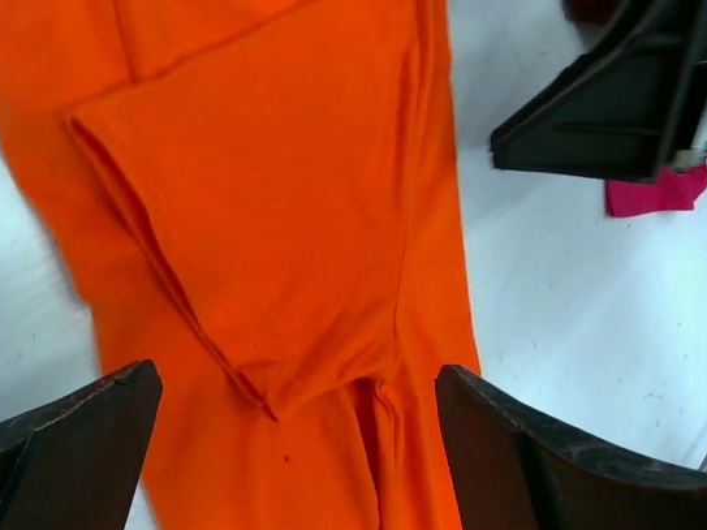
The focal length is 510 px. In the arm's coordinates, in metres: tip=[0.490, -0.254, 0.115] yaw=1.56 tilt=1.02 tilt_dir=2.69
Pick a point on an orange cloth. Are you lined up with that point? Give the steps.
Orange cloth: at (235, 166)
Where the gripper would land, going straight down: (187, 356)
Error right in the picture ~ 0.017 m
Error up in the picture ~ 0.083 m
Picture right, in the arm's axes = (cos(yaw), sin(yaw)) = (cos(1.56), sin(1.56)) = (0.011, 1.000)
Picture up, in the arm's axes = (-sin(yaw), cos(yaw)) = (-1.000, 0.011)
Move = error right * picture right + error up * picture up = 0.017 * (0.011, 1.000) + 0.083 * (-1.000, 0.011) = (-0.083, 0.018) m
Goal = tip + move = (0.490, -0.254) + (-0.083, 0.018) = (0.407, -0.236) m
Distance to move = sqrt((-0.083)**2 + 0.018**2) = 0.085 m
Lined up (within 0.02 m)? 0.085 >= 0.02, so no
